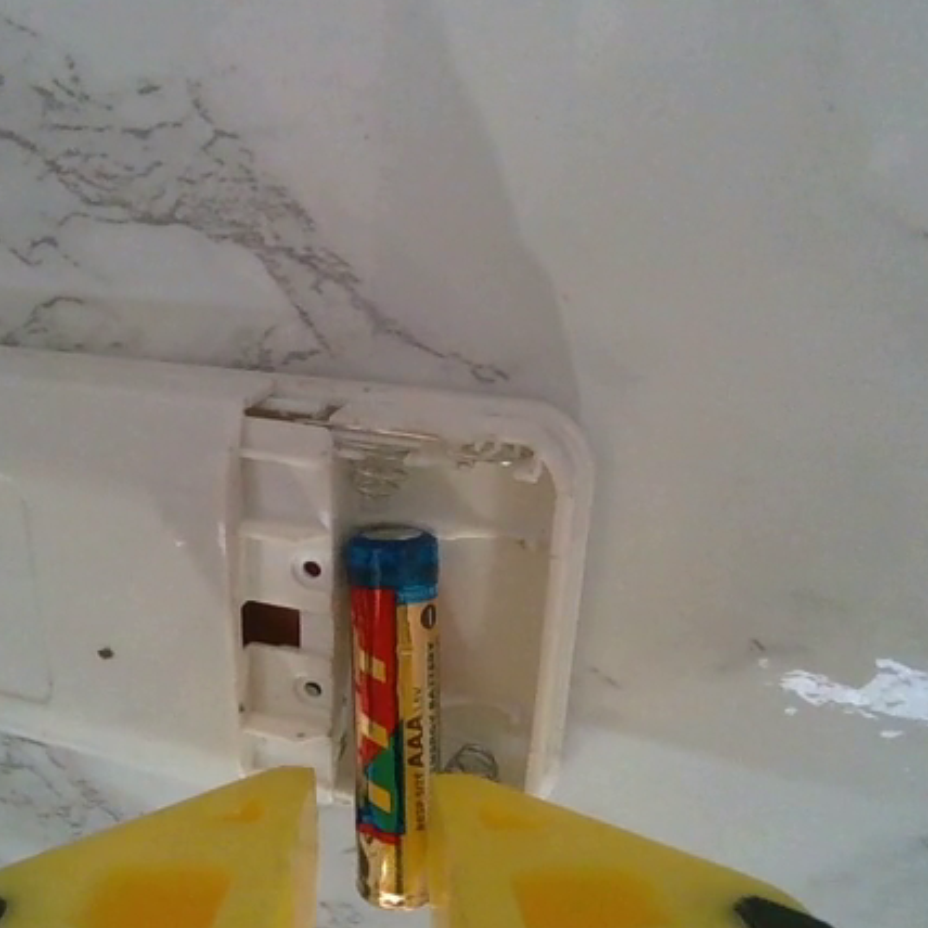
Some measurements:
Sweeping your eyes across from the left edge, would the white remote control located at (44, 553) be seen before or after the midpoint?
=> before
Which way should the white remote control located at (44, 553) slide to get farther from the centre of the photo, left or right?
=> left
